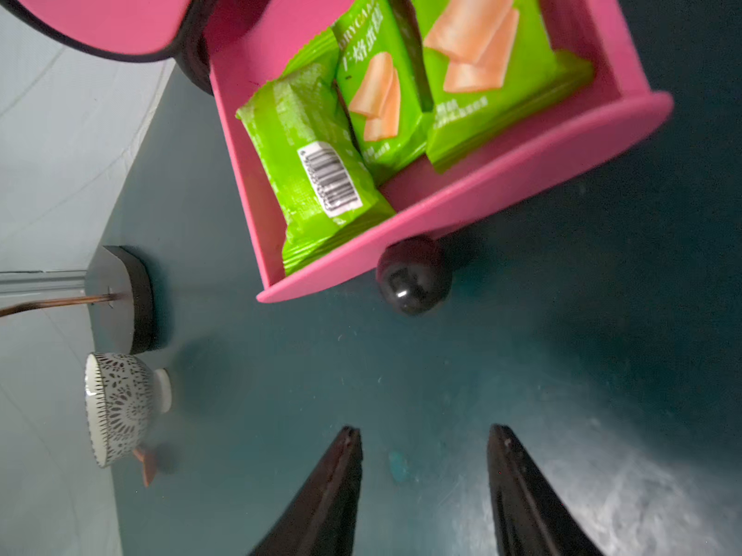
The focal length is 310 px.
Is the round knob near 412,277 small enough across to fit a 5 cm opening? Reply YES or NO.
YES
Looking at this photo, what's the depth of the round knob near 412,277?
4.6 in
